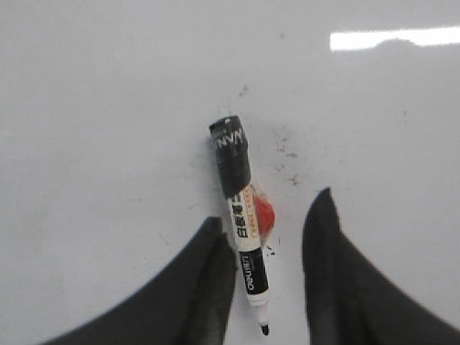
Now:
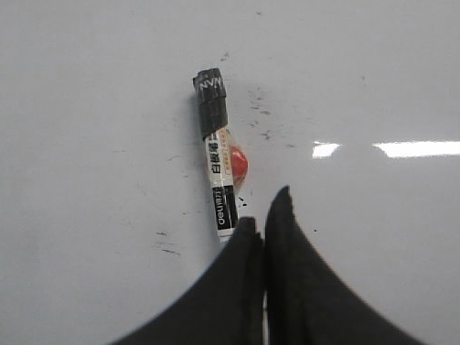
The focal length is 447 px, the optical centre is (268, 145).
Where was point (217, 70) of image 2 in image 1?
[236, 119]
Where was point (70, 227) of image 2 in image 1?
[94, 278]
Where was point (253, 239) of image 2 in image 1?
on the gripper
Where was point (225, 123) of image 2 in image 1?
[248, 180]
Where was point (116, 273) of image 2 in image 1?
hidden
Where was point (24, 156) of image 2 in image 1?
[34, 209]
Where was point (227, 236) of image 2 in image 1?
[258, 301]
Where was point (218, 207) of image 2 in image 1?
[246, 272]
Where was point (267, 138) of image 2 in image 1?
[295, 184]
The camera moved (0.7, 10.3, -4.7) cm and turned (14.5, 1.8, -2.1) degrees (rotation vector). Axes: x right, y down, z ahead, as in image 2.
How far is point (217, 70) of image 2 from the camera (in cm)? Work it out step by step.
Match in image 1: (236, 119)
Lens distortion: small
Without the rotation = (236, 119) rotated by (-14.5, -1.8, 2.1) degrees = (220, 232)
Shift in y = 232 − 70 = 162 px
Pixels from centre = 232 − 145 = 87 px
Depth = (focal length × move down − pixels from centre × move ahead) / shift = (447 × 10.3 − 87 × (-4.7)) / 162 = (4604.1 − (-408.9)) / 162 = 5013 / 162 = 30.9 cm
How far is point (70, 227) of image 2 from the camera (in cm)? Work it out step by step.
Match in image 1: (94, 278)
Lens distortion: small
Without the rotation = (94, 278) rotated by (-14.5, -1.8, 2.1) degrees = (48, 409)
Shift in y = 409 − 227 = 182 px
Pixels from centre = 409 − 145 = 264 px
Depth = (focal length × move down − pixels from centre × move ahead) / shift = (447 × 10.3 − 264 × (-4.7)) / 182 = (4604.1 − (-1240.8)) / 182 = 5844.9 / 182 = 32.1 cm
